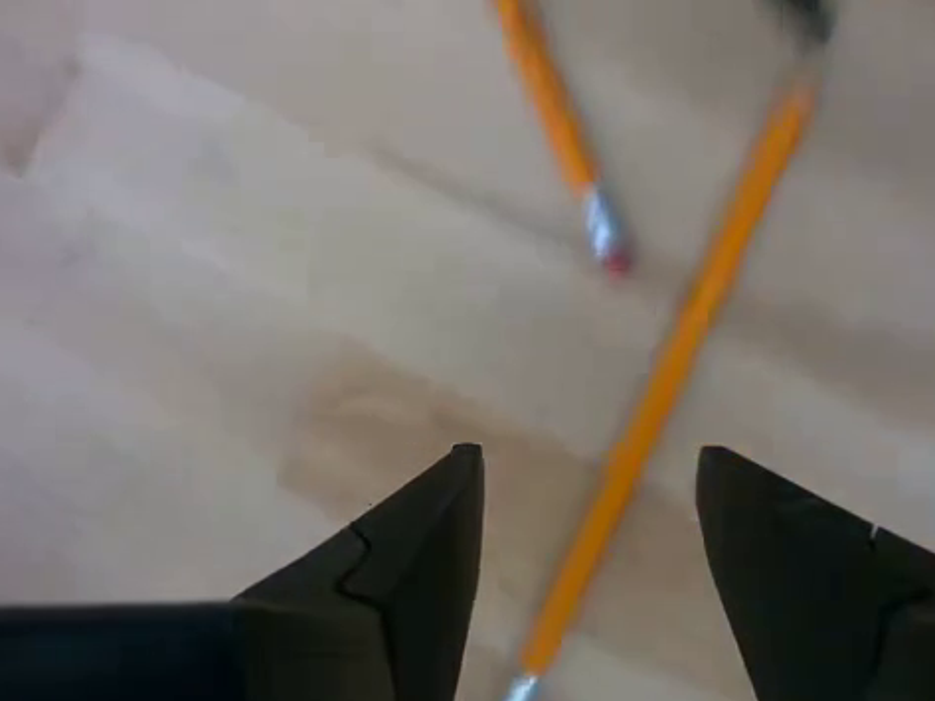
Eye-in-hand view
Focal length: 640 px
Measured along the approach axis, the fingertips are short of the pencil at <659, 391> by 54 millimeters.
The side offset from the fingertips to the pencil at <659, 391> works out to 21 millimeters right.
